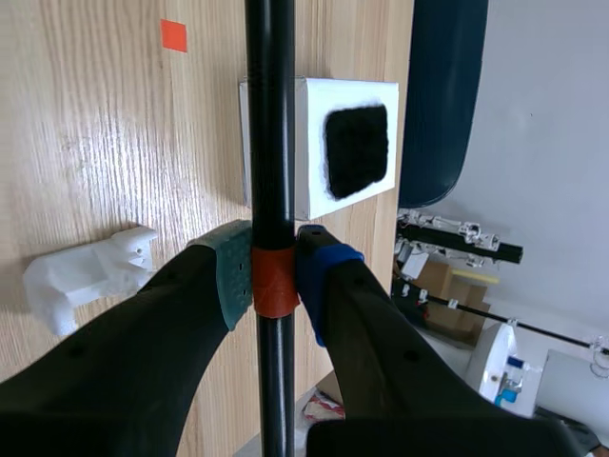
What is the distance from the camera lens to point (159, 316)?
0.074m

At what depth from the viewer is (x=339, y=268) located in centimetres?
9.4

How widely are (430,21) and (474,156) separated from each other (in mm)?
1208

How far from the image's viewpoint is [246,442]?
1.450 ft

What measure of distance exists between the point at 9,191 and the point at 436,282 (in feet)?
6.349

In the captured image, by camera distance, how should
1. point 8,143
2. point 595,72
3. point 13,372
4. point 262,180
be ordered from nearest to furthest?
point 262,180 → point 8,143 → point 13,372 → point 595,72

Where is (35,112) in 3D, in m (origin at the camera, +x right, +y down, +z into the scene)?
(-0.162, -0.067, 0.217)

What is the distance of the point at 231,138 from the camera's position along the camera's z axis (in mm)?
331

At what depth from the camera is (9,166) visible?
21.2 centimetres

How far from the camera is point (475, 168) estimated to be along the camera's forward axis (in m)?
1.653

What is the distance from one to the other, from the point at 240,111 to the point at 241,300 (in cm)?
25.5

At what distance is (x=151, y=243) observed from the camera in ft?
0.959

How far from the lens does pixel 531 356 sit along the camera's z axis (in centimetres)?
212.1

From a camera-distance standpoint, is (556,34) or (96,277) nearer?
(96,277)

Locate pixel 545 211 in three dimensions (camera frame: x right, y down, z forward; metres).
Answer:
(1.016, -0.062, 1.592)

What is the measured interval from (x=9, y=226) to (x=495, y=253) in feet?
5.989

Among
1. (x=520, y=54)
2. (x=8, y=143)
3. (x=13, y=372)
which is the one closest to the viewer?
(x=8, y=143)

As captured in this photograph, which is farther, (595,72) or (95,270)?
(595,72)

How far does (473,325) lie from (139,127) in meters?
2.321

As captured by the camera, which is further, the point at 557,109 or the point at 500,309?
the point at 500,309

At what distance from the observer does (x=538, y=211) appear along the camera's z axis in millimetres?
1613

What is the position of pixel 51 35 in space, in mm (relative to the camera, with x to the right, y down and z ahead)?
(-151, -112, 215)

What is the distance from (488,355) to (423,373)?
2100mm
